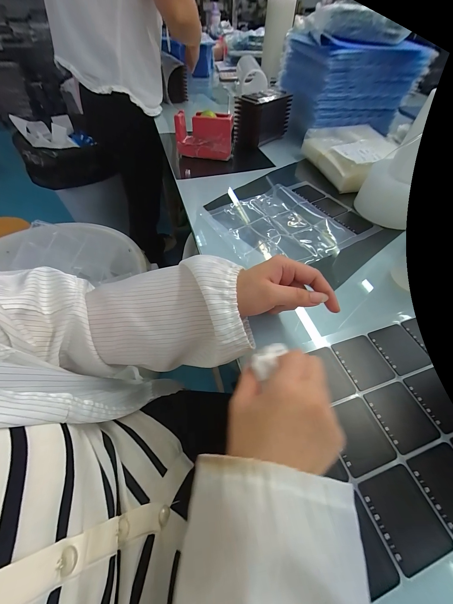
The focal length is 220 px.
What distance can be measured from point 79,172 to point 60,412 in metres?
1.150

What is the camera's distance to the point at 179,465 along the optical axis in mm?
277

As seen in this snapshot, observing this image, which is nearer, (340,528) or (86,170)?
(340,528)

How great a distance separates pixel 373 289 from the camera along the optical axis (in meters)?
0.324

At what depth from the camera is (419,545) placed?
0.561 ft

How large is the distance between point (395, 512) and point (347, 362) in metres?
0.126

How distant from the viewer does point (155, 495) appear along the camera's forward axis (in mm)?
230

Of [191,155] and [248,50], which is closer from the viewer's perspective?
[191,155]

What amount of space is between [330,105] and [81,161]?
0.987 metres

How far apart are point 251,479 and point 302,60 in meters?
0.847

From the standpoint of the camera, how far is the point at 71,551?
0.492 ft

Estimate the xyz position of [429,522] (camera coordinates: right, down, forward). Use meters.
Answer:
(0.162, 0.176, 0.179)

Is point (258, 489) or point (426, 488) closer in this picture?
point (258, 489)

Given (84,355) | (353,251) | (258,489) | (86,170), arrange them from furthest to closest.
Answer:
1. (86,170)
2. (353,251)
3. (84,355)
4. (258,489)

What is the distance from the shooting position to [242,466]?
0.149 meters

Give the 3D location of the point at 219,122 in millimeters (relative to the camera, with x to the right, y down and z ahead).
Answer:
(-16, -395, 495)

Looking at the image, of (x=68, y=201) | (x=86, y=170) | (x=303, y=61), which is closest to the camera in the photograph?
(x=303, y=61)

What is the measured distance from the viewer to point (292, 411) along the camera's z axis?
0.514 feet

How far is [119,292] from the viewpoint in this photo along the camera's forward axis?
0.302 meters

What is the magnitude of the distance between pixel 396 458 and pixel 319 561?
134 mm

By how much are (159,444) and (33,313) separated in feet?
0.706

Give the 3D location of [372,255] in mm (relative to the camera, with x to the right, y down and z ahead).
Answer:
(242, -77, 372)

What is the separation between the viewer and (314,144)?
533mm
